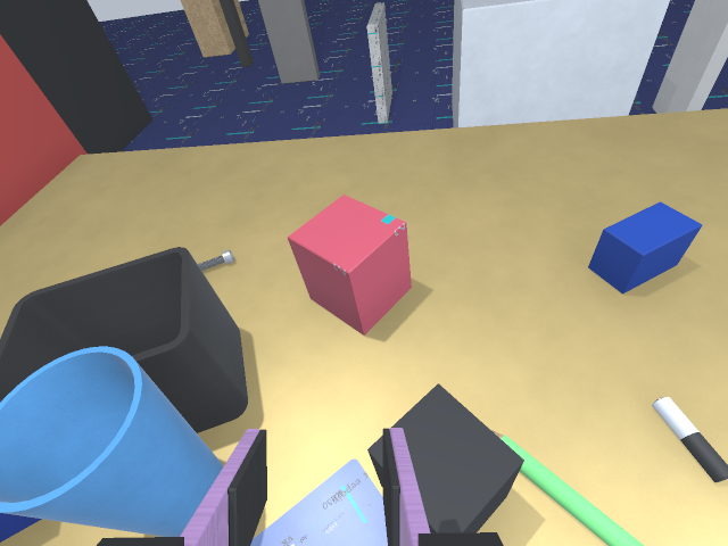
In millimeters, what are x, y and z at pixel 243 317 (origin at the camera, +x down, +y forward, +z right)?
(38, 327, -100)

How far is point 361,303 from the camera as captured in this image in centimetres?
27.3

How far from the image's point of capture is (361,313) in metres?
0.28

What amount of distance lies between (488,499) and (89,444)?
0.20 metres

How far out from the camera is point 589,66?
1.12 meters

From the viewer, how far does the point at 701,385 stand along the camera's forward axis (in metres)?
0.24

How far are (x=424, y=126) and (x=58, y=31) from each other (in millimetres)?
1607

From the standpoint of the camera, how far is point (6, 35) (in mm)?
1453

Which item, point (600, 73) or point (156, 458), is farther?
point (600, 73)

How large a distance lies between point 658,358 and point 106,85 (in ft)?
7.82

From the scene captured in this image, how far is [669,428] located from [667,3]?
124.9cm

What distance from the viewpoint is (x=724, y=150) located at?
387mm

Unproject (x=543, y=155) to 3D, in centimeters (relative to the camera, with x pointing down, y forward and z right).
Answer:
(-12.8, 42.4, 19.4)

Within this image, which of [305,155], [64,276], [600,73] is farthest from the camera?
[600,73]

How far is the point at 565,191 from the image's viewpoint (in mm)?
378

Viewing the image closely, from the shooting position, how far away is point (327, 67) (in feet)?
7.81

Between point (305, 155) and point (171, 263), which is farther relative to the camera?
point (305, 155)
